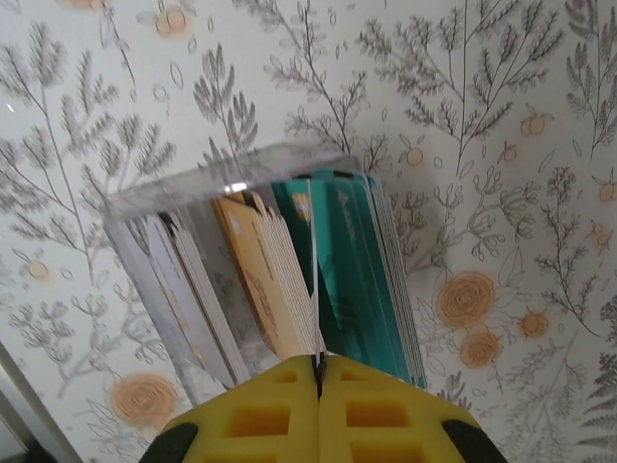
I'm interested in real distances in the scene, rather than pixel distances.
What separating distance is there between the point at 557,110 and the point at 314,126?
13.2cm

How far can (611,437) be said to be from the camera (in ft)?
0.983

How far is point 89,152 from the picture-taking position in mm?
184

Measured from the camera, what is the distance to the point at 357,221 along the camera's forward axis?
133 mm

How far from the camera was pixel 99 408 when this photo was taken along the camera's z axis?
0.231 meters

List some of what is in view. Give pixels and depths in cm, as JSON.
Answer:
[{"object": "tray", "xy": [189, 193], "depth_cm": 19.0}]

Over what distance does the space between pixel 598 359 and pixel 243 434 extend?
0.973ft

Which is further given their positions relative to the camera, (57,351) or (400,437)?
(57,351)

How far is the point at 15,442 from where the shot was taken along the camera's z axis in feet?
0.765

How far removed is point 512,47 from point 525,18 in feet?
0.046

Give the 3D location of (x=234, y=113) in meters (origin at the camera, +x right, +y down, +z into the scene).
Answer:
(-0.035, -0.056, 0.187)

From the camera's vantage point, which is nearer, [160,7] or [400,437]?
[400,437]

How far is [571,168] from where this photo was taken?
219 mm

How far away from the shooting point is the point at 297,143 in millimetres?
195

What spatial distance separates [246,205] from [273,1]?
98 millimetres

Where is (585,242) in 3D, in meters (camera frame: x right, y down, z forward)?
(0.170, 0.007, 0.237)

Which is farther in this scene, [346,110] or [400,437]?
[346,110]

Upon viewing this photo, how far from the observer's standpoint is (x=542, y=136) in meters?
0.210
